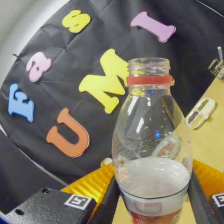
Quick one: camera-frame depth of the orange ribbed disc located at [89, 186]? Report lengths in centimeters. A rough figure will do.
10
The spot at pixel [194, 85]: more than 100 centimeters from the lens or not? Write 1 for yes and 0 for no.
0
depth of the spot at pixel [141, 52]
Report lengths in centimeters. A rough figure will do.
81
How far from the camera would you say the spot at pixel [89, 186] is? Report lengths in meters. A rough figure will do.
0.10
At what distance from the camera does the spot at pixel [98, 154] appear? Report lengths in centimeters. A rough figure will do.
92
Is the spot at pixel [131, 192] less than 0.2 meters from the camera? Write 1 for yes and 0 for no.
1
